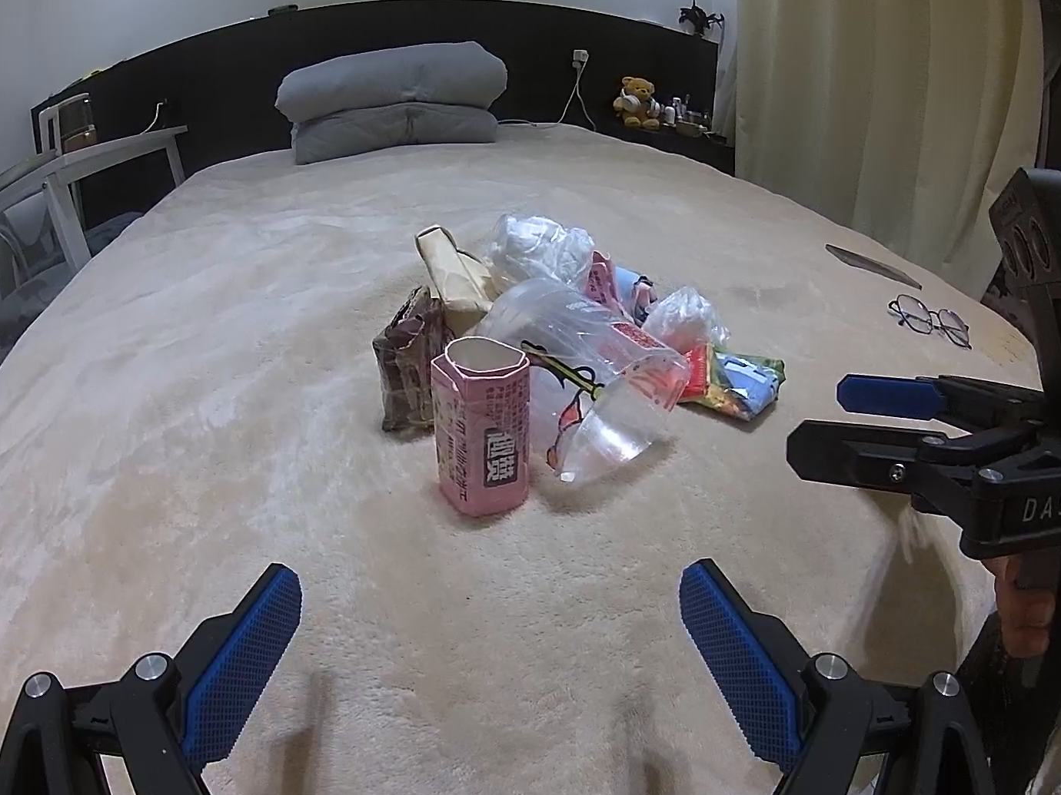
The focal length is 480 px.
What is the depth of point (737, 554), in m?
0.174
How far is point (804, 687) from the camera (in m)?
0.062
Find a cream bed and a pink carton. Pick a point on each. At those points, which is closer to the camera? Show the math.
Cream bed: pixel (183, 464), depth ≈ 19.8 cm
Pink carton: pixel (483, 437), depth ≈ 16.3 cm
Compare the depths: 16.3 < 19.8
Closer: pink carton
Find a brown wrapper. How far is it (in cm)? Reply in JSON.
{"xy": [406, 372], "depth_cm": 20.7}
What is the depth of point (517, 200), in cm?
54.1
